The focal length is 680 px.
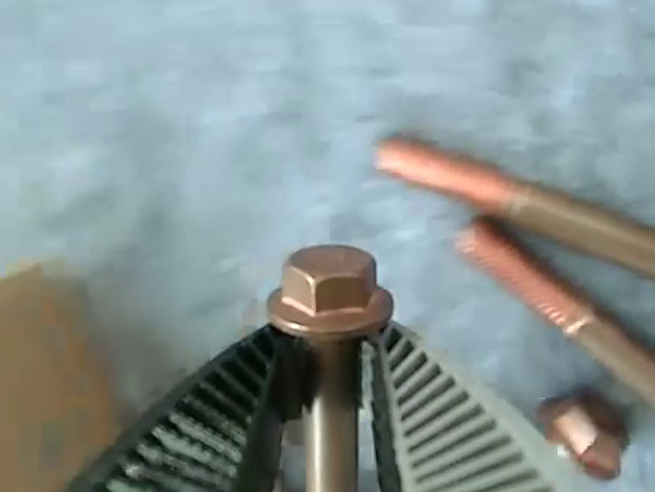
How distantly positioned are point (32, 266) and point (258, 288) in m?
0.059

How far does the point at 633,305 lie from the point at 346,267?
0.066 m

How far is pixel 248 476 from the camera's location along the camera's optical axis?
9.4cm

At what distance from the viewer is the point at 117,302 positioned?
0.584 feet

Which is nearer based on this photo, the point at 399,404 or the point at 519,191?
the point at 399,404

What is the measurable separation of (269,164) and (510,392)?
7.6cm

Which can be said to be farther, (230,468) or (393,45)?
(393,45)

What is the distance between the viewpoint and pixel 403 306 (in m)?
0.155

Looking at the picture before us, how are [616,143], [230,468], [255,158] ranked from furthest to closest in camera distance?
1. [255,158]
2. [616,143]
3. [230,468]

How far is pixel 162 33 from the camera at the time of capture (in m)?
0.148

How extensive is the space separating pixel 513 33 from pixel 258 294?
8.3cm

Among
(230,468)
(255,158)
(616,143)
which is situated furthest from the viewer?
(255,158)

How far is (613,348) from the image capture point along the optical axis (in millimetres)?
135

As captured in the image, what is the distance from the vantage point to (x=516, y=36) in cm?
12.8

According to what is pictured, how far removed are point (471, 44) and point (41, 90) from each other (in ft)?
0.329

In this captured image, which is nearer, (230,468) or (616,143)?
(230,468)

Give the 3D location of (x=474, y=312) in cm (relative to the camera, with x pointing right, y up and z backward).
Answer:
(3.3, -1.5, -15.1)

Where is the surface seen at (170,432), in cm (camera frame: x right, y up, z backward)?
(-2.2, -2.6, -9.8)

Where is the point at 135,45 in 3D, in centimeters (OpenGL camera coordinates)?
(-4.2, 4.4, -15.1)

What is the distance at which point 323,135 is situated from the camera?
146mm

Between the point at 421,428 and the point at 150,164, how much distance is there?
0.095 m

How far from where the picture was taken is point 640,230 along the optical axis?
126 mm

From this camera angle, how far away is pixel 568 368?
14.9 centimetres
